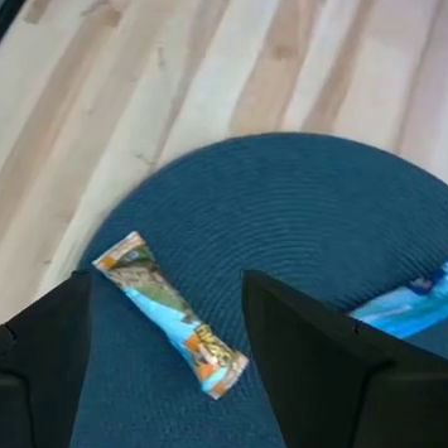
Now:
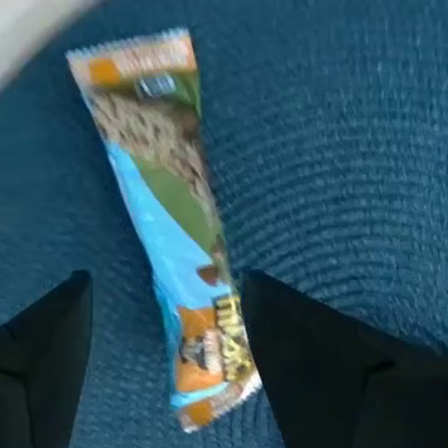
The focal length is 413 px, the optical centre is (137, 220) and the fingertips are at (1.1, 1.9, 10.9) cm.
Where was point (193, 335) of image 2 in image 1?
[194, 350]
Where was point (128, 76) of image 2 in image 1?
[119, 259]
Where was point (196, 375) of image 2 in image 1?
[206, 369]
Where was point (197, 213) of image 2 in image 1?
[169, 297]
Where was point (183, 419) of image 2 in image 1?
[212, 394]
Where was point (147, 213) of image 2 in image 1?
[150, 308]
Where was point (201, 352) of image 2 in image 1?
[202, 356]
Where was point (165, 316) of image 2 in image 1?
[180, 350]
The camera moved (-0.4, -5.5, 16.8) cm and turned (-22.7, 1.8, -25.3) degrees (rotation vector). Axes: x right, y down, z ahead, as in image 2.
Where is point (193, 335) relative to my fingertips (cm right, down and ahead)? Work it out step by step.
In image 1: (194, 350)
Lens distortion: small
Corrected for the turn = (194, 350) rotated by (22.7, -1.8, 25.3) degrees = (156, 196)
Shift in y = 196 − 335 = -139 px
Pixels from centre = 196 − 220 = -24 px
Depth = (focal length × move down − pixels from centre × move ahead) ÷ shift = (413 × (-5.5) − (-24) × 16.8) ÷ (-139) = (-2271.5 − (-403.2)) ÷ (-139) = -1868.3 ÷ (-139) = 13.4 cm
Right of the camera = (x − centre x) × depth ÷ focal length = (193 − 137) × 13.4 ÷ 413 = 1.8 cm
Down from the camera = (y − centre y) × depth ÷ focal length = (335 − 220) × 13.4 ÷ 413 = 3.7 cm
From the fingertips = (right, down, depth) − fingertips = (1.8, 3.7, 13.4) − (1.1, 1.9, 10.9) = (0.7, 1.8, 2.5) cm
Between the fingers? no
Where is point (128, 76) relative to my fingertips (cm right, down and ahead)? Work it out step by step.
In image 1: (119, 259)
Lens distortion: small
Corrected for the turn = (119, 259) rotated by (22.7, -1.8, 25.3) degrees = (127, 81)
Shift in y = 81 − 76 = 5 px, too small to triangulate
Estimated depth ≈ 13.4 cm
Right of the camera = (x − centre x) × depth ÷ focal length = (128 − 137) × 13.4 ÷ 413 = -0.3 cm
Down from the camera = (y − centre y) × depth ÷ focal length = (76 − 220) × 13.4 ÷ 413 = -4.7 cm
From the fingertips = (right, down, depth) − fingertips = (-0.3, -4.7, 13.4) − (1.1, 1.9, 10.9) = (-1.4, -6.6, 2.5) cm
Between the fingers? no
